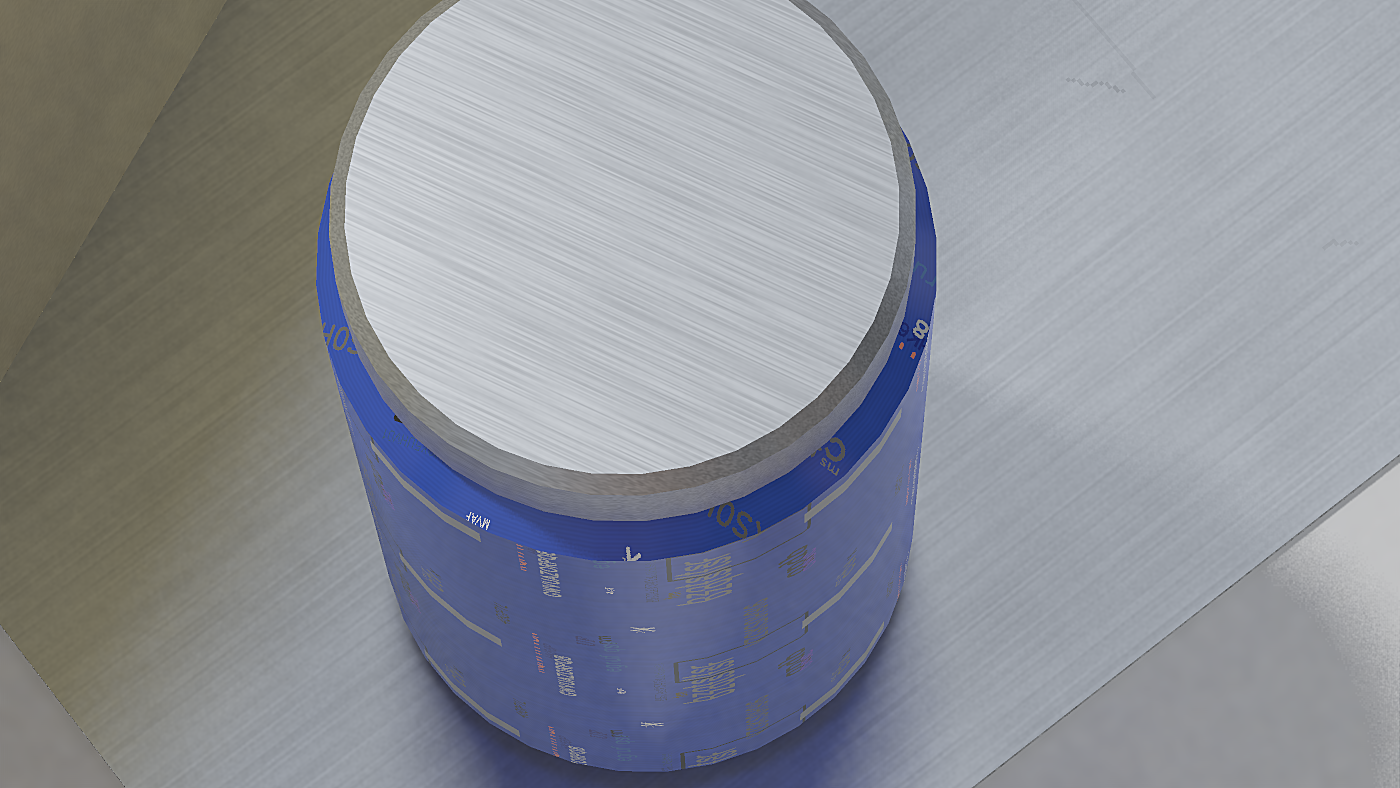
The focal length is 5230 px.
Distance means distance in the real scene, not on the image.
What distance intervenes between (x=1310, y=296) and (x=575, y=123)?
172mm

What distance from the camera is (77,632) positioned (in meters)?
0.740

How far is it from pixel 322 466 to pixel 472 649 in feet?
0.217

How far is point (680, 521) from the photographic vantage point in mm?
617

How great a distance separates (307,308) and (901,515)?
0.364 feet

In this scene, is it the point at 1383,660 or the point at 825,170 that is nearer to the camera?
the point at 825,170

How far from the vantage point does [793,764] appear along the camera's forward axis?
73.3 cm

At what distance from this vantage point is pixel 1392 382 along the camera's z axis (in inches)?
29.45

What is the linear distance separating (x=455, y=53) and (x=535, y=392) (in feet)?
0.141

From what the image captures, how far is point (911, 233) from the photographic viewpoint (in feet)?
2.006

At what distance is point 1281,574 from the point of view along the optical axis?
0.741 m

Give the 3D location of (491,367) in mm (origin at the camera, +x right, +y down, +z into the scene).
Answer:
(-24, -3, 606)

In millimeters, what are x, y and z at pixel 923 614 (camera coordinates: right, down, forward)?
(32, 31, 739)

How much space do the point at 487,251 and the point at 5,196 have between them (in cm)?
12.3

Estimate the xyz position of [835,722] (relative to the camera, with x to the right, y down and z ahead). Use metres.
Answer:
(0.019, 0.046, 0.734)

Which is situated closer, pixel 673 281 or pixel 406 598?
pixel 673 281

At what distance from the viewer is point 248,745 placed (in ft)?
2.410

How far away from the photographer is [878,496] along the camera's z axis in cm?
65.1

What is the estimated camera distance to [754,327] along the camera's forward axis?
60.7cm

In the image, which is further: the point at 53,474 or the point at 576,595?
the point at 53,474
